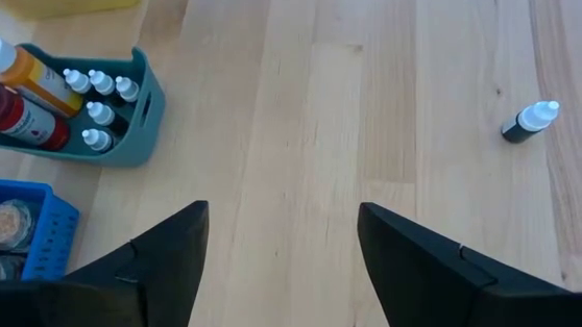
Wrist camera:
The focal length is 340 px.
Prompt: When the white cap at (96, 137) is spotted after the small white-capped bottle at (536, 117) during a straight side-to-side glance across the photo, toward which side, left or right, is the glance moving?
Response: left

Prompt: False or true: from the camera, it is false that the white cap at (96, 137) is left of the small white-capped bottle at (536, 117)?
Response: false

